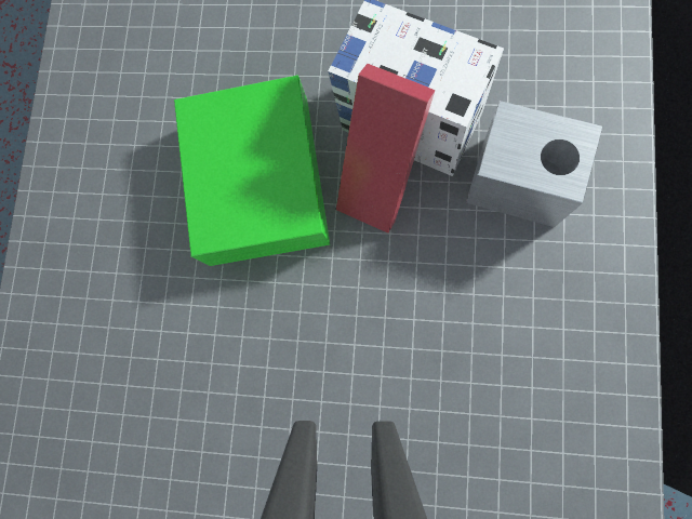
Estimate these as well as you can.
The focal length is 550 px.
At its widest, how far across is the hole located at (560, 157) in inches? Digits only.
1.0
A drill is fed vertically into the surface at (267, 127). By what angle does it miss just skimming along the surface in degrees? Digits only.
90
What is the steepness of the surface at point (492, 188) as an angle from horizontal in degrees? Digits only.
90
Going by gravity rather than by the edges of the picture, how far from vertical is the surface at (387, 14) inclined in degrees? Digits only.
90
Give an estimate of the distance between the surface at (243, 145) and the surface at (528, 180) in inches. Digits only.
8.6
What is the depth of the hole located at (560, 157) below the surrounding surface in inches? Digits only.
1.7
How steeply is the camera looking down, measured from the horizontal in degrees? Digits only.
78
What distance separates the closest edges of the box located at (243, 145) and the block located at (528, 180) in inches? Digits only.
4.6
